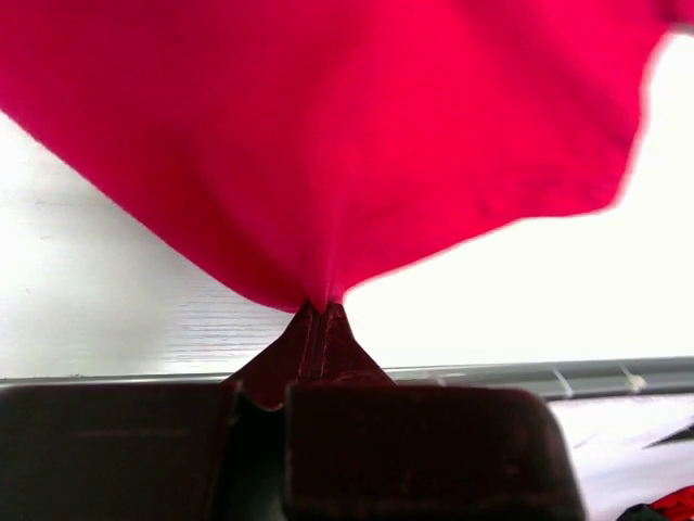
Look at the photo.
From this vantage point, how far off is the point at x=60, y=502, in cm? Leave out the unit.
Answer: 3.0
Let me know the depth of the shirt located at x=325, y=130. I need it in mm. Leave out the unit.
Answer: 123
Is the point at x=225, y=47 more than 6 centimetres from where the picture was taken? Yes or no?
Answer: Yes
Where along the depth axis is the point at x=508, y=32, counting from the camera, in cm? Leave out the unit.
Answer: 11.7
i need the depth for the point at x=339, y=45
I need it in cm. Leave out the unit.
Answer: 10.9
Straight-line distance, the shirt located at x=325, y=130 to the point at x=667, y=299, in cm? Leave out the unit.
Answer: 22.3
